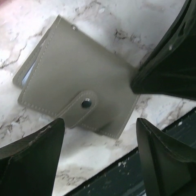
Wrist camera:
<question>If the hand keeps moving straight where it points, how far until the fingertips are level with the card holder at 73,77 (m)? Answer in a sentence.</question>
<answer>The along-axis distance from the fingertips to the card holder at 73,77 works out to 0.041 metres.</answer>
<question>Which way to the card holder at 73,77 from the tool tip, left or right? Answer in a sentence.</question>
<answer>Compared with the jaws, the card holder at 73,77 is off to the left.</answer>
